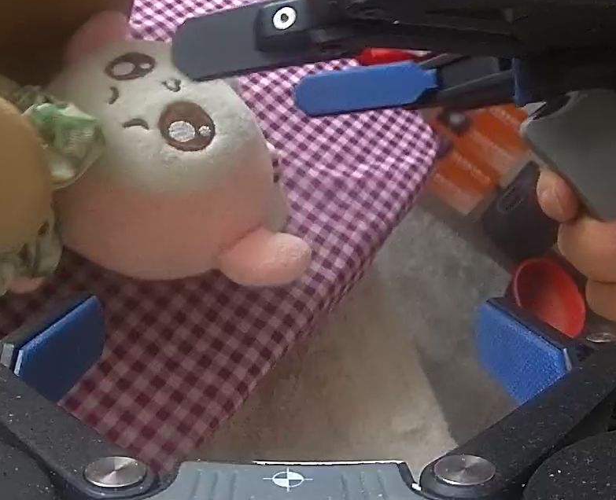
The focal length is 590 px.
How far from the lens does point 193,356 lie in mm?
222

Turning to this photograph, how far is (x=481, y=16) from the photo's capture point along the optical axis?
111 millimetres

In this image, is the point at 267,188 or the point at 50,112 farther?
the point at 267,188

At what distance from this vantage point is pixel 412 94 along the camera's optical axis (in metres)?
0.21

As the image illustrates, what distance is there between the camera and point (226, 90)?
20.3 cm

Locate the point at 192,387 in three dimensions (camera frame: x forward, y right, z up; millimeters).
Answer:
(215, -43, -52)

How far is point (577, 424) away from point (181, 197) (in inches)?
5.60

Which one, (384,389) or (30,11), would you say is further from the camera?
(384,389)

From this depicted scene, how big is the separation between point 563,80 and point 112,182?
137mm

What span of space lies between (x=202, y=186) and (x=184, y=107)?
2.8cm

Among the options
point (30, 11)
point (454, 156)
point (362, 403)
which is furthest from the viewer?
point (454, 156)

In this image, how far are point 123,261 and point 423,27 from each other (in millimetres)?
128

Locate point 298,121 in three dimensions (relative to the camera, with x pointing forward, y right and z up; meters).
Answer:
(0.310, -0.005, 0.068)

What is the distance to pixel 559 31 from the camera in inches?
4.63

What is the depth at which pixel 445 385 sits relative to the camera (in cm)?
84.8

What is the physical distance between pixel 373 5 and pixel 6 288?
140mm

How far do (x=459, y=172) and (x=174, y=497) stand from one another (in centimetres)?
89.1

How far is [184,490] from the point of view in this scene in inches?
2.31

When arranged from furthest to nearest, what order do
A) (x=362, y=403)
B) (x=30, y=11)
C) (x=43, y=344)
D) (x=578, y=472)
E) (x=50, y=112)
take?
(x=362, y=403) → (x=30, y=11) → (x=50, y=112) → (x=43, y=344) → (x=578, y=472)

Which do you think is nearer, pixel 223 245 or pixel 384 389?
pixel 223 245

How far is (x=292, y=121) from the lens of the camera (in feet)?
1.01

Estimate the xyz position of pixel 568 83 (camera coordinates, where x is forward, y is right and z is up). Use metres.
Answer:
(0.142, 0.070, 0.042)

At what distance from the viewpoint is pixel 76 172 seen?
16.1 centimetres
